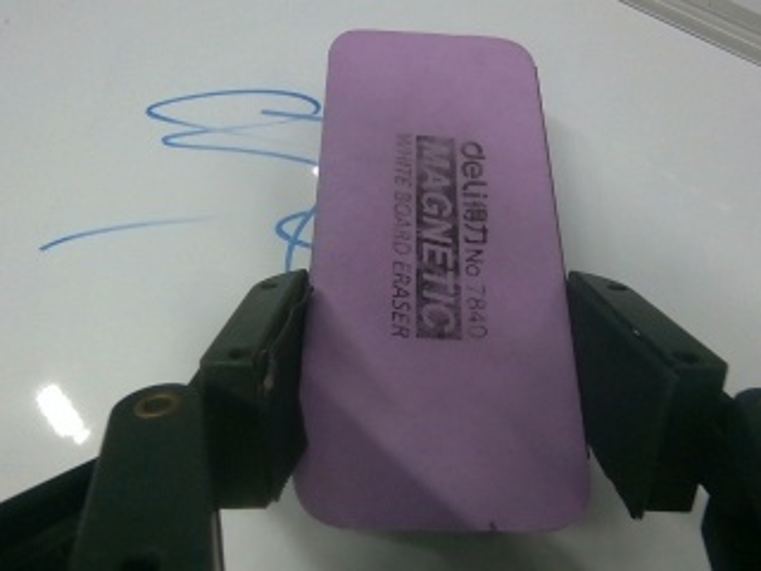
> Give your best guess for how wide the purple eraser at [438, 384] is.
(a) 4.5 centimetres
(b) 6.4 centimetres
(a) 4.5 centimetres
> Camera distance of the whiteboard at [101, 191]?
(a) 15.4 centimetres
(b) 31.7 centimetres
(a) 15.4 centimetres
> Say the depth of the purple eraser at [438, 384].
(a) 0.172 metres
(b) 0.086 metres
(b) 0.086 metres
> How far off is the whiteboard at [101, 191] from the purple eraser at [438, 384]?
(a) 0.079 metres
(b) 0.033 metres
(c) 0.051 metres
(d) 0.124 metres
(d) 0.124 metres
